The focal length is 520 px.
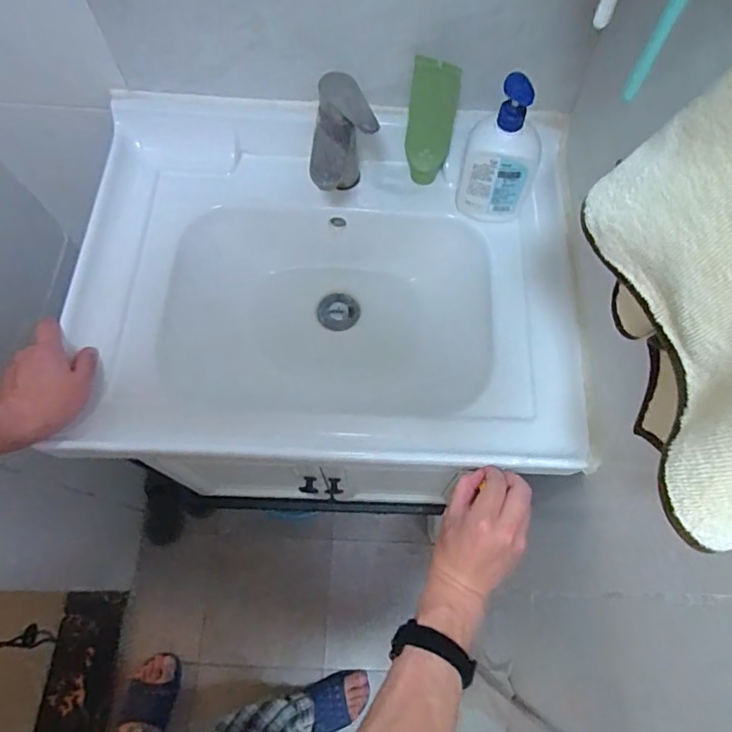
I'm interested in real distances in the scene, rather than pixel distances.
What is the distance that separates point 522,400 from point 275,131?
0.48m

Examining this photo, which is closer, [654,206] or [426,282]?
[654,206]

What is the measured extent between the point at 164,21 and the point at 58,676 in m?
1.33

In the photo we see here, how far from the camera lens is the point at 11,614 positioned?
1071mm

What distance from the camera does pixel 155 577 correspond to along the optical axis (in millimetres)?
1315

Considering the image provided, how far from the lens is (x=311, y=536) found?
4.424ft

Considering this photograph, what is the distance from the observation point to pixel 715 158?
0.752 ft

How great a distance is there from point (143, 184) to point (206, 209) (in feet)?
0.29

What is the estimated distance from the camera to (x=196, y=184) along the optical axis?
2.403ft

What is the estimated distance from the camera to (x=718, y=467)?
237 millimetres

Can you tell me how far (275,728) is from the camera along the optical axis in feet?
3.42

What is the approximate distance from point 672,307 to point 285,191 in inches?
22.63

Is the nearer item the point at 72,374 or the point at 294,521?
the point at 72,374

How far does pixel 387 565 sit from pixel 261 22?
113.9cm

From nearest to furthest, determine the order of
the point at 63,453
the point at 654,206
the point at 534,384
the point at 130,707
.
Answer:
the point at 654,206, the point at 63,453, the point at 534,384, the point at 130,707

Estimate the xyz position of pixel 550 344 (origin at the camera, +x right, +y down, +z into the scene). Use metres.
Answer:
(0.231, -0.027, 0.639)

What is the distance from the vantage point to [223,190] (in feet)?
2.41

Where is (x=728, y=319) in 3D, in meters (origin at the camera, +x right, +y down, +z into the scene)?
(0.179, -0.023, 0.249)

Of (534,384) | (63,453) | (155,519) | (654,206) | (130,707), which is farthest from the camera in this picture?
(155,519)

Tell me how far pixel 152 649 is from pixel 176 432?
3.045 ft

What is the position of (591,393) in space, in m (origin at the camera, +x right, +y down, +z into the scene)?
(0.259, 0.032, 0.585)

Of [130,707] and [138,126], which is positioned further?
[130,707]

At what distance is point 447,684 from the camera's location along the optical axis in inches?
16.88
